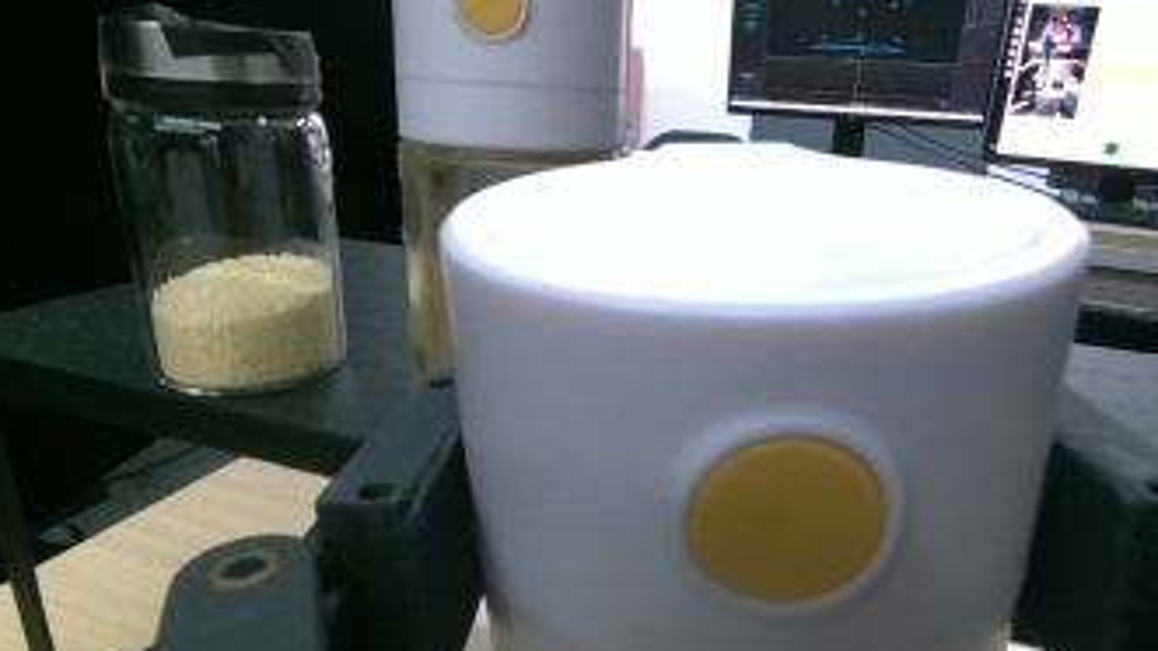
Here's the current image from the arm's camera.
Q: If the dark-lidded jar were laid flat and centered on top of the black lid, would it overhang the edges?
A: yes
Q: Gust hitting the black lid on its centre-facing side: would it move right or left in the photo?
A: left
Q: If a gripper is opened to exactly fit the dark-lidded jar and then used on the black lid, would the opening be too narrow or too wide?
A: too wide
